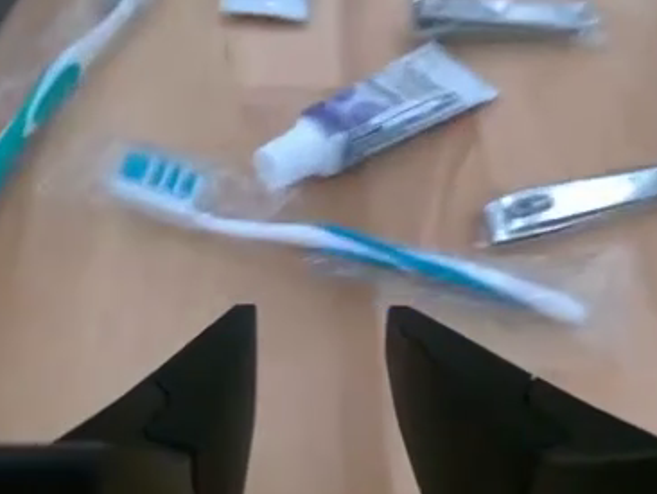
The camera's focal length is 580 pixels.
Printed on a clear overhead transparency and flipped over, which side of the teal-and-white toothbrush at (33, 101) would the blue-and-white toothbrush at (338, 241) show up on, left or right?
left
If a scanner moves across this frame left to right, which of the blue-and-white toothbrush at (338, 241) or the teal-and-white toothbrush at (33, 101) gets scanned earlier?
the teal-and-white toothbrush
